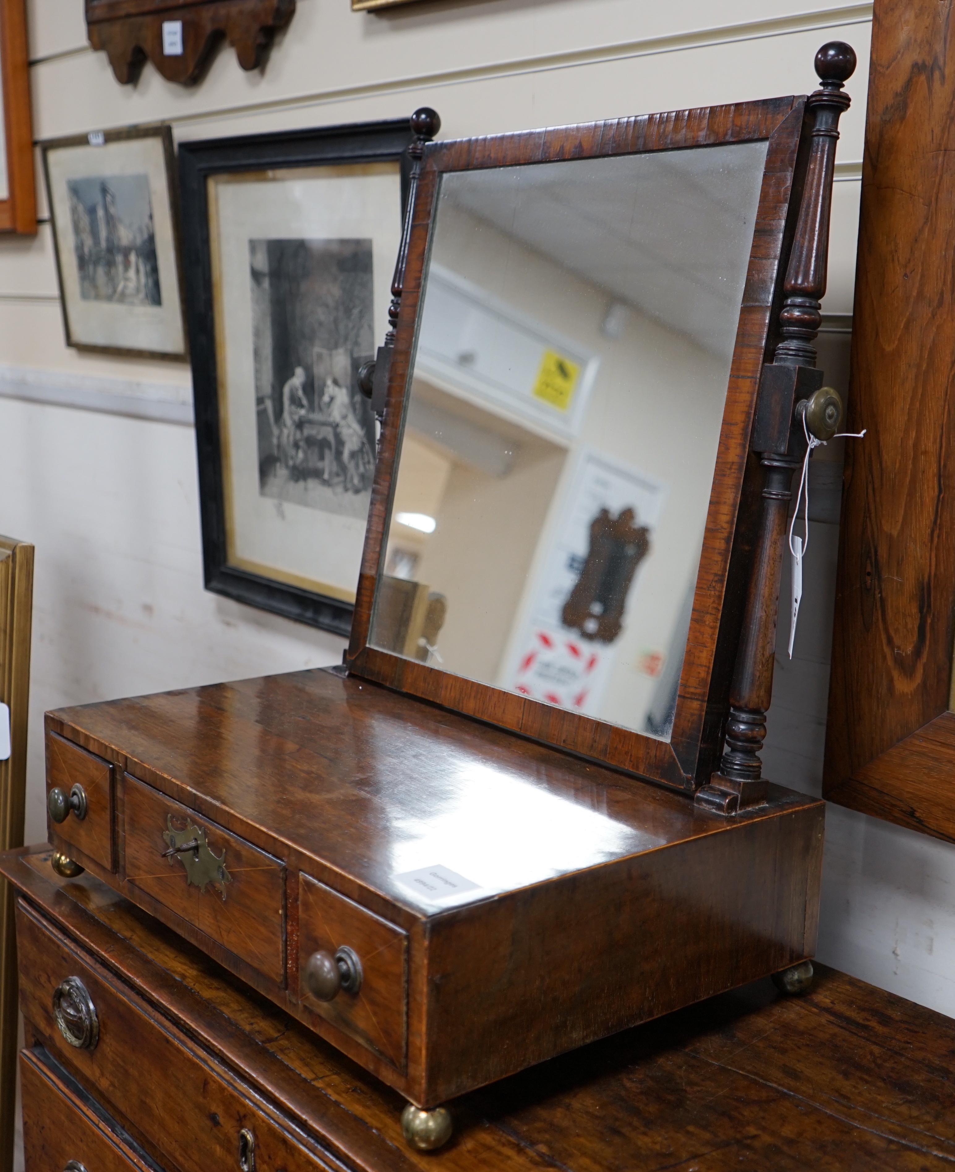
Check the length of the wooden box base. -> roughly 45.5 cm
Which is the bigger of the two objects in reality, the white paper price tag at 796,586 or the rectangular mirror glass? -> the rectangular mirror glass
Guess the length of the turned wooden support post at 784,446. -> roughly 46.2 cm
